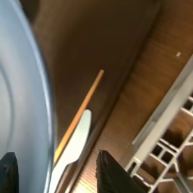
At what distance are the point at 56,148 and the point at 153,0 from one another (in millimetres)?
249

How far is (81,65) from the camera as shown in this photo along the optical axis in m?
0.33

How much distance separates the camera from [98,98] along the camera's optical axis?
32.3 cm

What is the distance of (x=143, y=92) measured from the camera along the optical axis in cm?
31.5

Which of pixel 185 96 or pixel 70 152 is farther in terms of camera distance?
pixel 70 152

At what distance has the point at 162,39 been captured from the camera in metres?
0.32

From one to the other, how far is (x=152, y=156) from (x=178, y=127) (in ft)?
0.16

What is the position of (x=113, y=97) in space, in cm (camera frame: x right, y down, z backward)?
(2.2, 0.1, -31.9)

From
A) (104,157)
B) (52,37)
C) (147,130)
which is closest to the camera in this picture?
(104,157)

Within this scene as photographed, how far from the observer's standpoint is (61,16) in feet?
1.14

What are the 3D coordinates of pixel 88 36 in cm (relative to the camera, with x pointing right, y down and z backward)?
(-1.3, -8.9, -33.6)

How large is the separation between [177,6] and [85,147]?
0.745ft

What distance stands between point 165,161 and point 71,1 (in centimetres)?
26.2

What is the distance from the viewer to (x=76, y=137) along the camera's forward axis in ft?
1.04

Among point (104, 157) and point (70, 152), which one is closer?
point (104, 157)

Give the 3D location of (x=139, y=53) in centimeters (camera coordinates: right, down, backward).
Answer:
(5.8, -6.0, -32.1)

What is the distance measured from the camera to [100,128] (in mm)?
318

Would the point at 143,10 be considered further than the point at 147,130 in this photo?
Yes

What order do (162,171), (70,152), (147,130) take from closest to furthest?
(147,130), (162,171), (70,152)

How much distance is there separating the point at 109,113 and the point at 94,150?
0.182 ft

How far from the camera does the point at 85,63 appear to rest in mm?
332

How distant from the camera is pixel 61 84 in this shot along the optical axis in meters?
0.34

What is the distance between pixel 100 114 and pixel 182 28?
15.6cm
